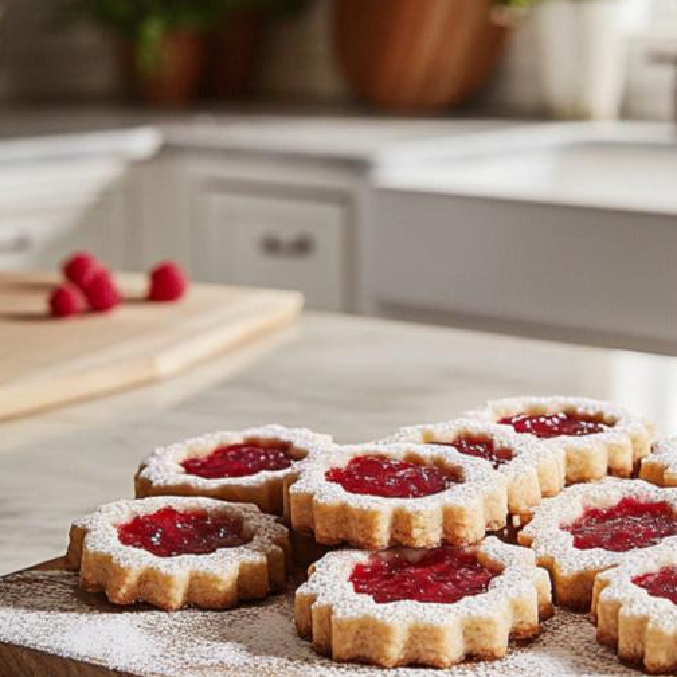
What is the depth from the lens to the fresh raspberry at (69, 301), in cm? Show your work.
Edges: (47, 303), (87, 303)
True size parallel to the image plane ≈ 4.3 cm
Size in pixels = 87 - 47 = 40 px
Focal length ≈ 1860 px
Depth = focal length · true size / size in pixels = 1860 · 4.3 / 40 = 199.9 cm
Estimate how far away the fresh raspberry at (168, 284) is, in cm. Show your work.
Edges: (167, 260), (167, 303)
True size parallel to the image plane ≈ 4.8 cm
Size in pixels = 303 - 260 = 43 px
Depth = focal length · true size / size in pixels = 1860 · 4.8 / 43 = 207.6 cm
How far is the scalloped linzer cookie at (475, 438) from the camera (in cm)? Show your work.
Edges: (399, 430), (531, 513)
True size parallel to the image plane ≈ 10.7 cm
Size in pixels = √((531 - 399)² + (513 - 430)²) = 156 px
Depth = focal length · true size / size in pixels = 1860 · 10.7 / 156 = 127.6 cm
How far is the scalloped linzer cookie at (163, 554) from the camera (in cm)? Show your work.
Edges: (65, 554), (288, 553)
True size parallel to the image plane ≈ 14.0 cm
Size in pixels = √((288 - 65)² + (554 - 553)²) = 223 px
Depth = focal length · true size / size in pixels = 1860 · 14.0 / 223 = 116.8 cm
